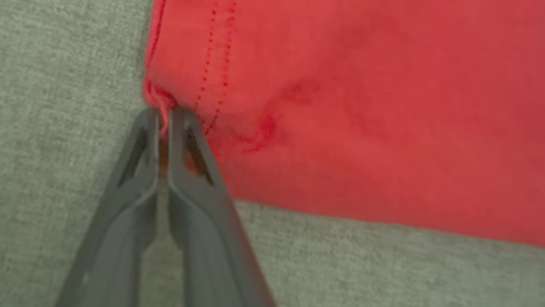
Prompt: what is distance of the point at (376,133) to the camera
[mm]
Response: 120 millimetres

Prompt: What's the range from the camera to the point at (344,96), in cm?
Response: 11.7 centimetres

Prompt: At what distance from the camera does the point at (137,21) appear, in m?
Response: 0.093 metres

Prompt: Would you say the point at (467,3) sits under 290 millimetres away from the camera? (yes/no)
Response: Yes

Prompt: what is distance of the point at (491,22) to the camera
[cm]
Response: 14.3 centimetres

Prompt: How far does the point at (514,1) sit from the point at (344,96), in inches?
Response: 2.9 inches

